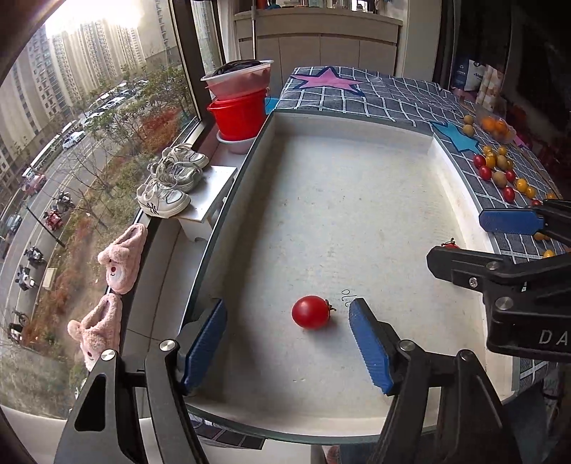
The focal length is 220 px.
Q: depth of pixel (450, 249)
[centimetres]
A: The depth is 9.2 centimetres.
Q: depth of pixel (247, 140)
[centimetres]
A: The depth is 107.0 centimetres.
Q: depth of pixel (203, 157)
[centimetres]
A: The depth is 77.8 centimetres.
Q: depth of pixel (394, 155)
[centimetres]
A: The depth is 22.4 centimetres.
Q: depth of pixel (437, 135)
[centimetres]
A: The depth is 26.9 centimetres.
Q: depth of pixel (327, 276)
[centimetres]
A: The depth is 14.4 centimetres.
